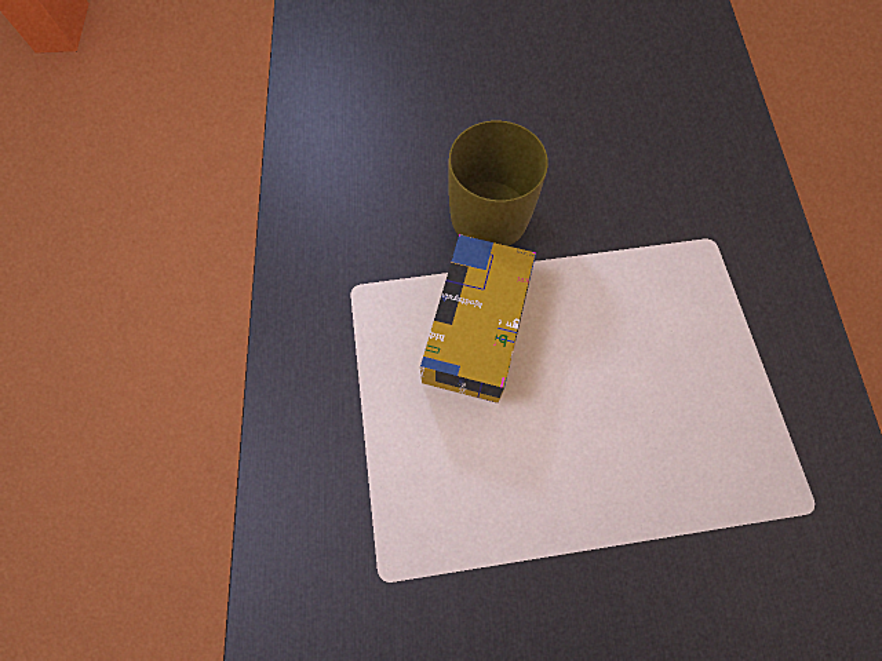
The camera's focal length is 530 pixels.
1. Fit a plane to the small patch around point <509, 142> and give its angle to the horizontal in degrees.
about 89 degrees
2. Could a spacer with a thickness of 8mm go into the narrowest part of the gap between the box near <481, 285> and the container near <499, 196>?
yes
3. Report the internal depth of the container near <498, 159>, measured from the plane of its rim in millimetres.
about 80mm
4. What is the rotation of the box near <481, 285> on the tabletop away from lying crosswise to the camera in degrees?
about 75 degrees
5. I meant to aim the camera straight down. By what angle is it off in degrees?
about 21 degrees
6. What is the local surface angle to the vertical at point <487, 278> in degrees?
about 90 degrees
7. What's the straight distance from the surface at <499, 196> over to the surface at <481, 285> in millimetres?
about 130mm
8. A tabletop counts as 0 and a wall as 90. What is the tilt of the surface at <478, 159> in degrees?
about 88 degrees
